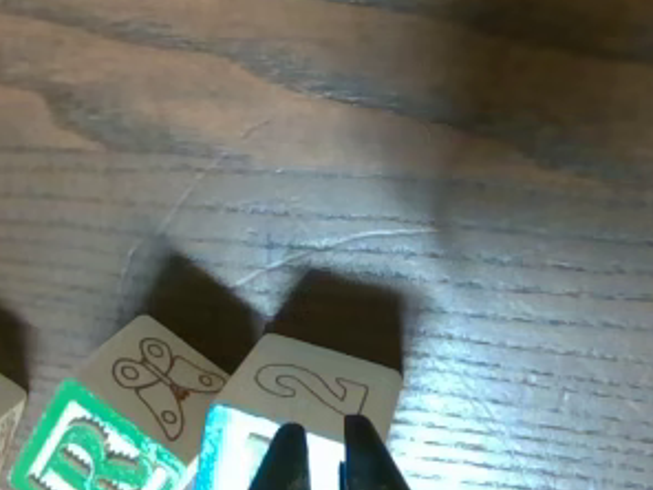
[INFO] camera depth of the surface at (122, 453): 12.8 centimetres
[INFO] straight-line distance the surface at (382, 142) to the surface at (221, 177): 3.3 centimetres
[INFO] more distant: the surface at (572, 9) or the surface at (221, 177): the surface at (221, 177)
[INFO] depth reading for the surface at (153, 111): 14.0 centimetres
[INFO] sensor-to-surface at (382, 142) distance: 13.2 centimetres
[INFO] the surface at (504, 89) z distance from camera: 12.5 centimetres
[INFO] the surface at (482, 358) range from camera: 13.9 centimetres
